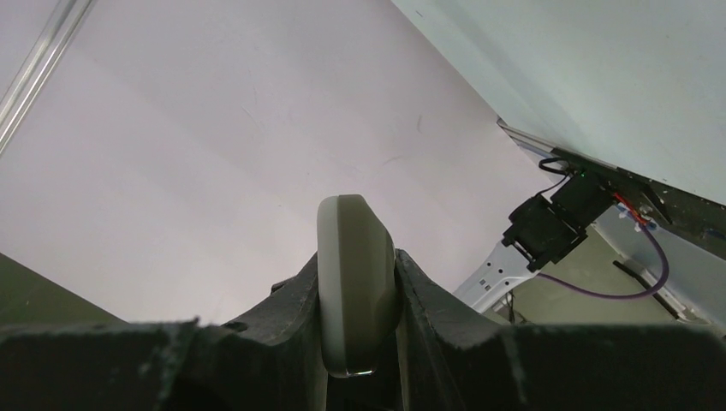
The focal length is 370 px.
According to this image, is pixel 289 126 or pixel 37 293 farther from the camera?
pixel 37 293

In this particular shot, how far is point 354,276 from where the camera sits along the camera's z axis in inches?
3.97

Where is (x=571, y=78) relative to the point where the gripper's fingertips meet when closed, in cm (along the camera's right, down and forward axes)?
(19.1, -13.7, 19.0)

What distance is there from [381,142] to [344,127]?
0.08 m

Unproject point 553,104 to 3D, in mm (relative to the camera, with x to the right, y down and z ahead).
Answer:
(221, -121, 430)

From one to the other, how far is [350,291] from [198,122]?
74.9cm

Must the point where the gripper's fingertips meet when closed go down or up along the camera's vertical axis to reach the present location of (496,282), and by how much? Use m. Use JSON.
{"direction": "down", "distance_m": 0.088}

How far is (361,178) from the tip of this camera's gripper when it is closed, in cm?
66.0

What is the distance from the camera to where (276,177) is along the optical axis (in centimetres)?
79.2

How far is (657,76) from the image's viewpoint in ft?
0.79

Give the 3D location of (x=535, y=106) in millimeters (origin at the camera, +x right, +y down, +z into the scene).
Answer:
(227, -135, 491)

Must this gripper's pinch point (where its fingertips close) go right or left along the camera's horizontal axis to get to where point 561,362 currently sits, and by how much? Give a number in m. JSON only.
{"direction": "right", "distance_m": 0.017}

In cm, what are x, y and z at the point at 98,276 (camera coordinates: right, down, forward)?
(-62.7, 16.4, 85.6)

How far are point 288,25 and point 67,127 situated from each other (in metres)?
0.49

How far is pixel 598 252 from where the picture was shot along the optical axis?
0.89 metres

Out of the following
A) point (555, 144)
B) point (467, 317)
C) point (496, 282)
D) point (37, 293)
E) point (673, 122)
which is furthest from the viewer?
point (37, 293)

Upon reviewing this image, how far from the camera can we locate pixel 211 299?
894mm

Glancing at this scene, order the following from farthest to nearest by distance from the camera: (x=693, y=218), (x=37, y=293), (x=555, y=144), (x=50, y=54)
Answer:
(x=37, y=293)
(x=50, y=54)
(x=555, y=144)
(x=693, y=218)

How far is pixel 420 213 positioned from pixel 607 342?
817 mm

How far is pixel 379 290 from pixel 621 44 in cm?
25.1

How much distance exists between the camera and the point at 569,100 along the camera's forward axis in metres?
0.39

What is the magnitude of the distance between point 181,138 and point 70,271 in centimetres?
43.6

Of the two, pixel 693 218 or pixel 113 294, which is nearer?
pixel 693 218

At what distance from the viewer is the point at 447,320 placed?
0.235ft

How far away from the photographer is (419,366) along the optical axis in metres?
0.07

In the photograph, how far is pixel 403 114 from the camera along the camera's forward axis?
75.9cm

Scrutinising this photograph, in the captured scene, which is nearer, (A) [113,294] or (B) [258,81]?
(B) [258,81]
